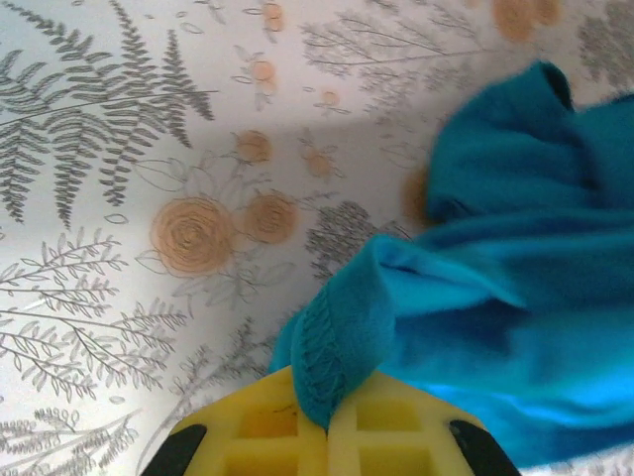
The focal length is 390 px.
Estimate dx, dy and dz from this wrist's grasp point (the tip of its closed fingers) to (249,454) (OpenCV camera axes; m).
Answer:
(-0.013, -0.001, -0.034)

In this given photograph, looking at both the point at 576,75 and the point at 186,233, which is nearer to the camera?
the point at 186,233

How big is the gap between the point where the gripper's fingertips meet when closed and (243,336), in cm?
11.7

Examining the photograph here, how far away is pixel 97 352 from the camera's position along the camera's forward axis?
0.577 ft

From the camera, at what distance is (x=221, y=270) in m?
0.200

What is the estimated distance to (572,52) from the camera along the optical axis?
1.057 ft

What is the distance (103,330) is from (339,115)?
17.0 cm

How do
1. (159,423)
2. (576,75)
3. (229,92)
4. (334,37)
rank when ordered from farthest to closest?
(576,75) → (334,37) → (229,92) → (159,423)

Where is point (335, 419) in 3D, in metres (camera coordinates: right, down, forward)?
(0.003, 0.030, 0.065)

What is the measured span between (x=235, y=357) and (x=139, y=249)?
0.238 ft

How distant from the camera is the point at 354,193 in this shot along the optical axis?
23.3 centimetres

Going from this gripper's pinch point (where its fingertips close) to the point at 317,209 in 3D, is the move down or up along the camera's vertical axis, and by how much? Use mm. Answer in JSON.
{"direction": "up", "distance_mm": 51}

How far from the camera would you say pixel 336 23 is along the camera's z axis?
235mm

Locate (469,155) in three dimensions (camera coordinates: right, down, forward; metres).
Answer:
(0.098, -0.055, 0.253)

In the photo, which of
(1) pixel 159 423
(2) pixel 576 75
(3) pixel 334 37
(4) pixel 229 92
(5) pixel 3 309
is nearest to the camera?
(5) pixel 3 309

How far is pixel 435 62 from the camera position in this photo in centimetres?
26.3

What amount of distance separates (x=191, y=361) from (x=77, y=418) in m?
0.053

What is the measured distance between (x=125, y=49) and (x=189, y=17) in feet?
0.124

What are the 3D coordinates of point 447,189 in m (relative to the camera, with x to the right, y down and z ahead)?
(0.081, -0.031, 0.245)

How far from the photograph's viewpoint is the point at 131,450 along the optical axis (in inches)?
7.03

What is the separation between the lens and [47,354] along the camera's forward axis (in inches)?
6.62

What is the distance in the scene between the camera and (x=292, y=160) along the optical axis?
0.219 metres

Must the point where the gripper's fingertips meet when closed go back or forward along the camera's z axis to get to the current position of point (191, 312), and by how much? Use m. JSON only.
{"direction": "forward", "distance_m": 0.099}

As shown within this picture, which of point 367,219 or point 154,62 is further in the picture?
point 367,219

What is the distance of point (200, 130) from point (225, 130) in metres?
0.013

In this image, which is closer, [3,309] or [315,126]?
[3,309]

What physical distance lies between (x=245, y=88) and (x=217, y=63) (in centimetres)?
1.9
